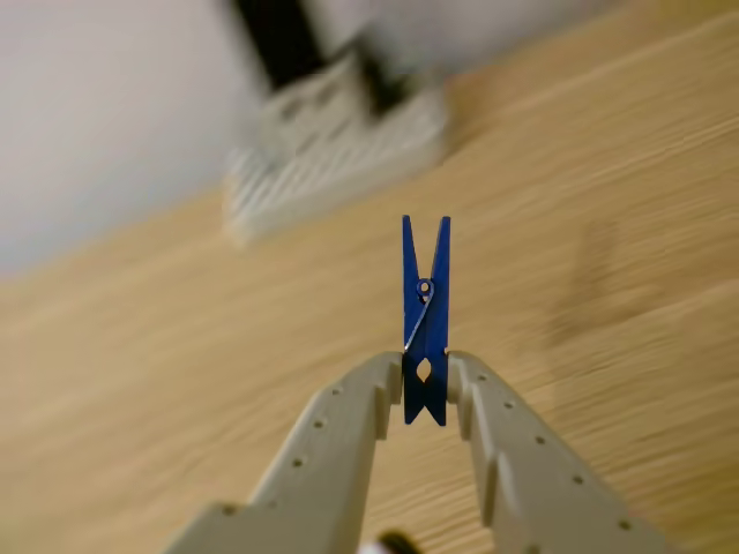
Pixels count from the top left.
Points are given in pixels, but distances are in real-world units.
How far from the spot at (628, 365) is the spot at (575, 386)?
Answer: 0.029m.
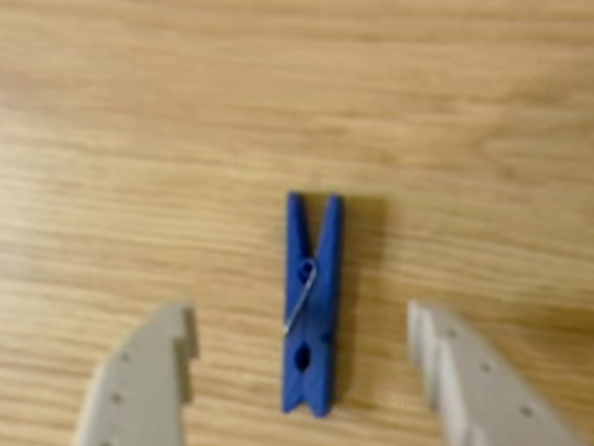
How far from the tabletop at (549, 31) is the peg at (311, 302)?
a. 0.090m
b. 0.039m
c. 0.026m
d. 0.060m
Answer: a
